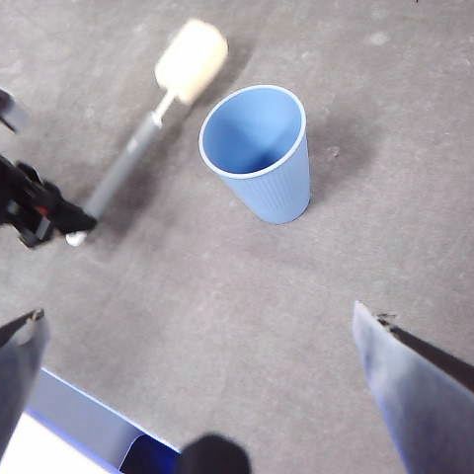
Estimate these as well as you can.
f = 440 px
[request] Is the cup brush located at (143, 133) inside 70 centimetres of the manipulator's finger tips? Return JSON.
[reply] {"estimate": true}
